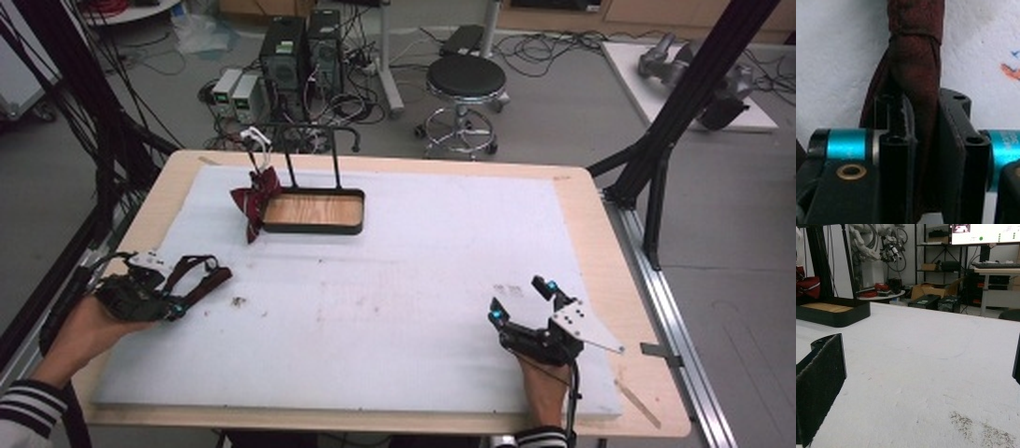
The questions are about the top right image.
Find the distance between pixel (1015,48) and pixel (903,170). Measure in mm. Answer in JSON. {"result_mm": 67}
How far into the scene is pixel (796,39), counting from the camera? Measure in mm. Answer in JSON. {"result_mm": 119}
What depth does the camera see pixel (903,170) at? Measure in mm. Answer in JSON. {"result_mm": 79}
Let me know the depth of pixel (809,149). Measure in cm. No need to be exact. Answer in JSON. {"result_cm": 8}
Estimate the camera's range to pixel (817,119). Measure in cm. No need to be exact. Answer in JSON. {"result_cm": 12}
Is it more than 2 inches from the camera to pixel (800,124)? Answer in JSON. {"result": true}
